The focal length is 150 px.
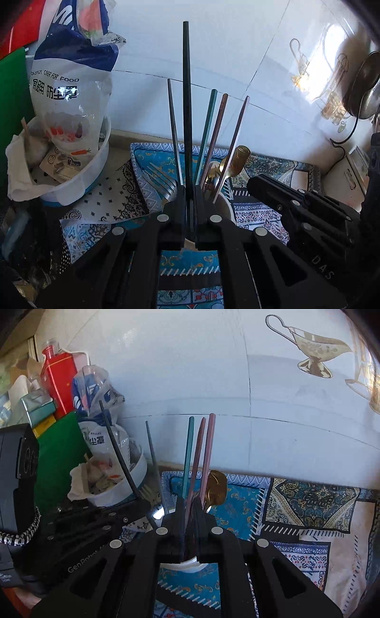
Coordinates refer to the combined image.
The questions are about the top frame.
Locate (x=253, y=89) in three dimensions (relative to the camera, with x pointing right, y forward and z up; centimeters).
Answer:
(11.0, 22.1, 11.1)

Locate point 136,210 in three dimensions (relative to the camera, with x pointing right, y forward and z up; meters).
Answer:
(-0.090, 0.221, -0.096)

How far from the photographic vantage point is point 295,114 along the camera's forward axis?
25.2cm

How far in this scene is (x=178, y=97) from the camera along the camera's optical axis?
236 millimetres

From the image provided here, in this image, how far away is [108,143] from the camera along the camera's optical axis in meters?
0.195

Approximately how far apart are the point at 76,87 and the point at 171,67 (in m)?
0.142

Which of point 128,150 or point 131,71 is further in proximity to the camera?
point 128,150

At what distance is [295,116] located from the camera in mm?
258

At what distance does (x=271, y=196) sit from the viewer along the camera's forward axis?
10.5cm

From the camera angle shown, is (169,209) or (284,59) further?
(284,59)

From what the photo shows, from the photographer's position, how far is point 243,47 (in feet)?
0.549

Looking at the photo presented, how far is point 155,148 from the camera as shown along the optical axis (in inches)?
10.70

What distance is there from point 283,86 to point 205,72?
0.149m

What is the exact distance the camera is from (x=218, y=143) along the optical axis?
313 millimetres

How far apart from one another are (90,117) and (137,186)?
0.156 m

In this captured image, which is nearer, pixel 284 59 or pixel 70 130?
pixel 70 130

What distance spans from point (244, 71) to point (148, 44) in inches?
6.09
